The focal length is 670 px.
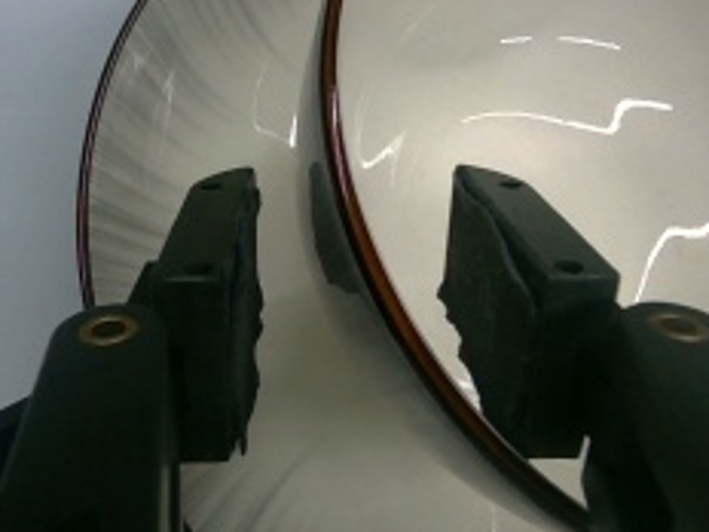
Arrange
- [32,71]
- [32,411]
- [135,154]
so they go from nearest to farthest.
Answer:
[32,411]
[135,154]
[32,71]

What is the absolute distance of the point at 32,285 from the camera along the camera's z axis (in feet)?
0.427

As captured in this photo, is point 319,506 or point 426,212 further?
point 426,212

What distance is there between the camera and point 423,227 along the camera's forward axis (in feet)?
0.484

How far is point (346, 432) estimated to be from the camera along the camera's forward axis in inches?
5.26

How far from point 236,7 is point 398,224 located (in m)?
0.058

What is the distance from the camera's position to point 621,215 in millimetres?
155

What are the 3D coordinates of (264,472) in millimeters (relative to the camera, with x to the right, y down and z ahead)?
(-16, 37, 119)

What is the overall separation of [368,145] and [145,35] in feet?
0.172

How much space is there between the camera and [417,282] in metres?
0.146

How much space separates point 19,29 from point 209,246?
100 mm

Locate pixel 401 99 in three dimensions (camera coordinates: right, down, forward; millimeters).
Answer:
(10, -37, 146)

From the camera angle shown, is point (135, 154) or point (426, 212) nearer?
point (135, 154)

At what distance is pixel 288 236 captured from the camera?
0.142 meters

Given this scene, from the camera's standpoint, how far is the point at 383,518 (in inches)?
5.02

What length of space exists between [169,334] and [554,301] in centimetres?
4.1

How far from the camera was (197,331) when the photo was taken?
0.074m

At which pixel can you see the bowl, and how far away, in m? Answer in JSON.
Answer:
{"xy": [643, 163], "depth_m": 0.156}
